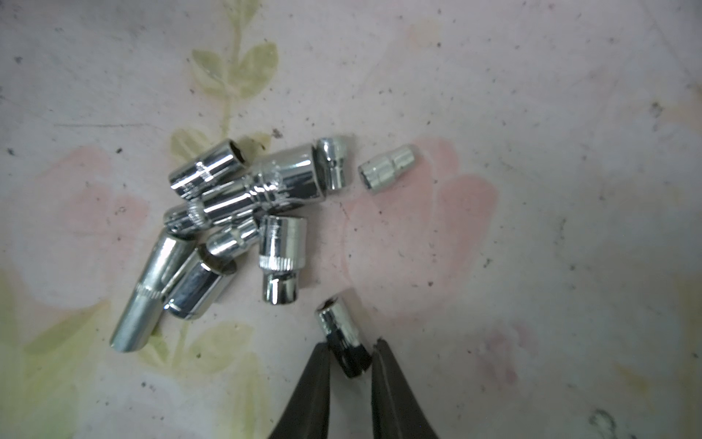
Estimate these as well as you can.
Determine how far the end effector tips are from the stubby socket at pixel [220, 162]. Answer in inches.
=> About 3.3 in.
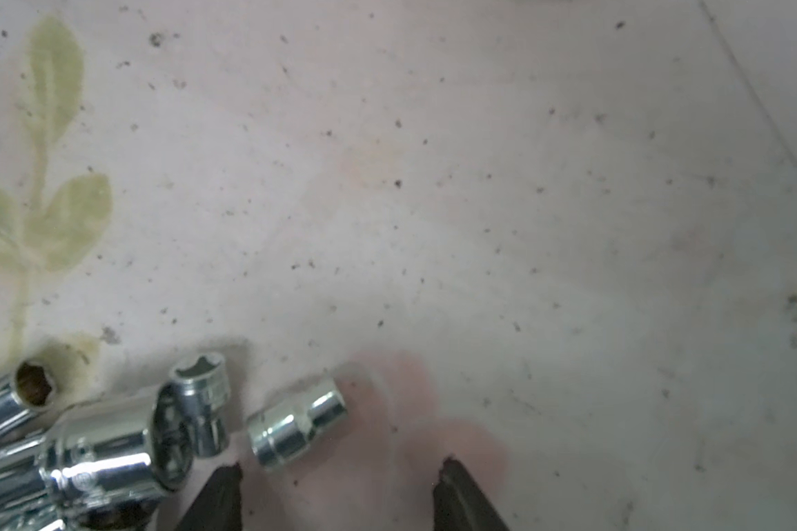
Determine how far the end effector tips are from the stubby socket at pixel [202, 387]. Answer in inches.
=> About 1.3 in.
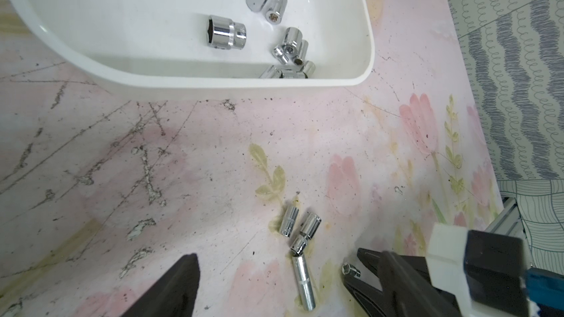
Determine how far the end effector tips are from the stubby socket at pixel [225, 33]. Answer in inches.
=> About 7.3 in.
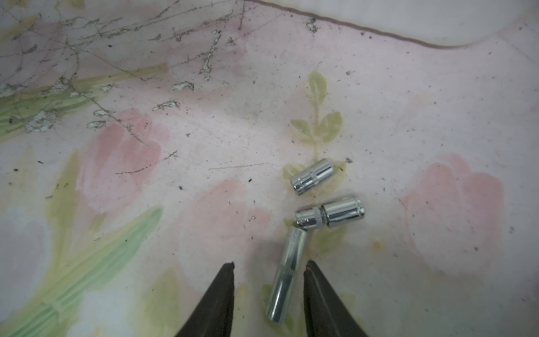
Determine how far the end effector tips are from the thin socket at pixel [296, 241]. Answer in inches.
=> About 0.9 in.
